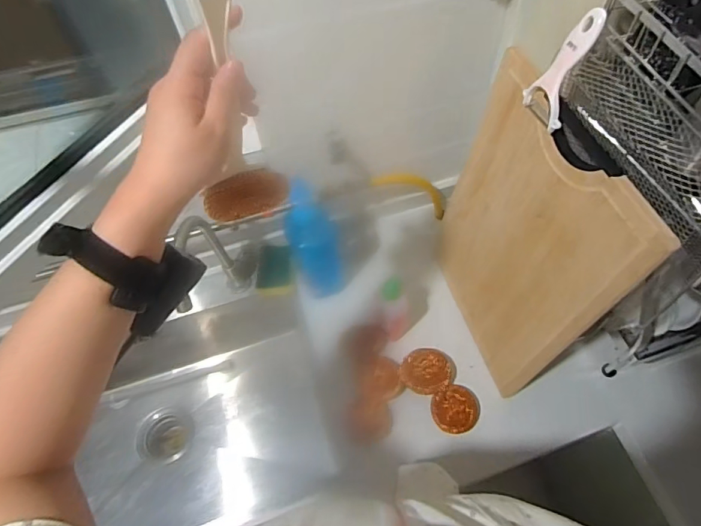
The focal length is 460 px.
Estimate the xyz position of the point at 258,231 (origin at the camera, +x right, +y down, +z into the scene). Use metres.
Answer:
(-0.167, -0.059, 0.880)

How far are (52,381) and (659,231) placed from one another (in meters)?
0.49

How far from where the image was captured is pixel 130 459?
0.91m

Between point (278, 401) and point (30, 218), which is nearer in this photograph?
point (30, 218)

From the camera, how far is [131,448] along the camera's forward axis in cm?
92.2

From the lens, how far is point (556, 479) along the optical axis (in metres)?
1.19

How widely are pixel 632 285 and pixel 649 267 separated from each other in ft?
0.11

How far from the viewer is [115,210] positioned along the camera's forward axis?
0.31 m

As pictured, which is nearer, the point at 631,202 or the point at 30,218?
the point at 631,202

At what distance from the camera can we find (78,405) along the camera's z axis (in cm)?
31.2

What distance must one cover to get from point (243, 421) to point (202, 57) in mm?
809

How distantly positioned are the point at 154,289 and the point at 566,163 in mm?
431

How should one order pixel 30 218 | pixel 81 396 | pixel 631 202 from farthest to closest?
1. pixel 30 218
2. pixel 631 202
3. pixel 81 396

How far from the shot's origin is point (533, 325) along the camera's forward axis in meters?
0.65

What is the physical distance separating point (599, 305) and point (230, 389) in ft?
2.44

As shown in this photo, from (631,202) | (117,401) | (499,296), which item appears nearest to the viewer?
(631,202)

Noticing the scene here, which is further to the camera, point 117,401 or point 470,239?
point 117,401

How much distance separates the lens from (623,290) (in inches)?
18.66

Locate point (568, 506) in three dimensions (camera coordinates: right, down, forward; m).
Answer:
(0.562, 0.623, 1.163)

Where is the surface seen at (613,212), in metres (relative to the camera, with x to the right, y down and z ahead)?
(0.269, -0.051, 0.452)

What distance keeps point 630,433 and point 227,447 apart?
730 millimetres

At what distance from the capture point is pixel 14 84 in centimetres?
80.4

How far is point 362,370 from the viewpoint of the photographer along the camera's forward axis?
30.02 inches
